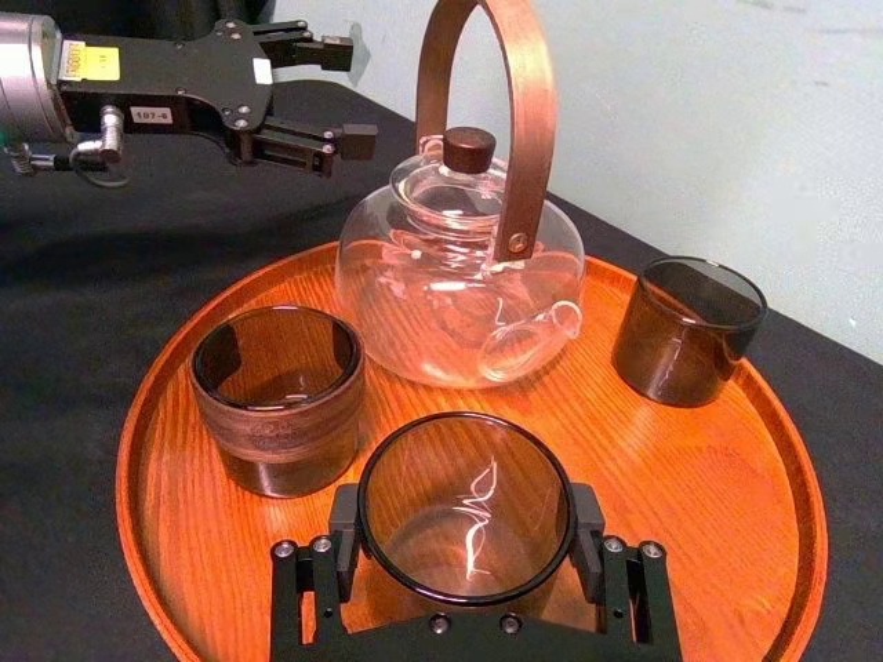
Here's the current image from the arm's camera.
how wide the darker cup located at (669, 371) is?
2.5 inches.
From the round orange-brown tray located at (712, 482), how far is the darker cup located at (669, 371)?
2.4 inches.
